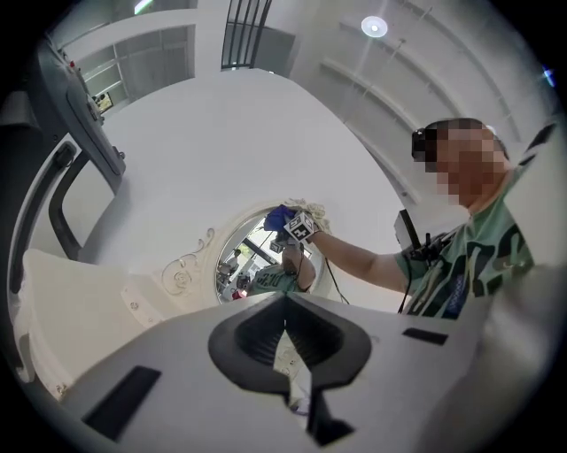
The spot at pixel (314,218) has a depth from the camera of 67 cm.
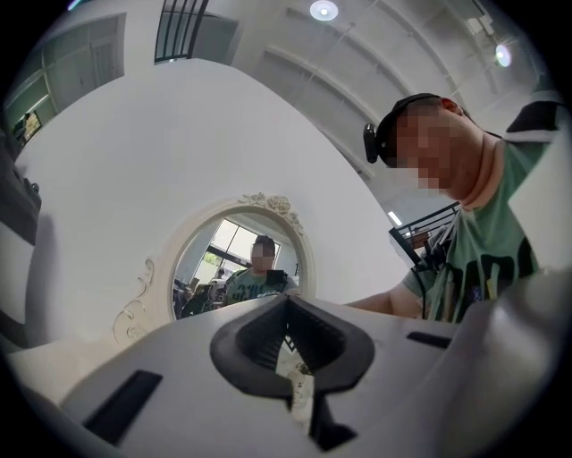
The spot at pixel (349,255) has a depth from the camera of 74 cm.
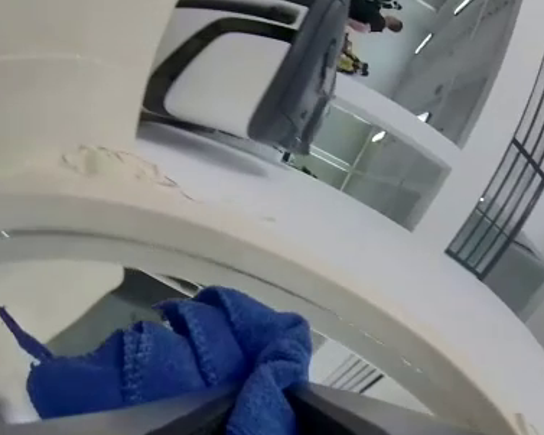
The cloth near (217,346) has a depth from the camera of 9 cm.
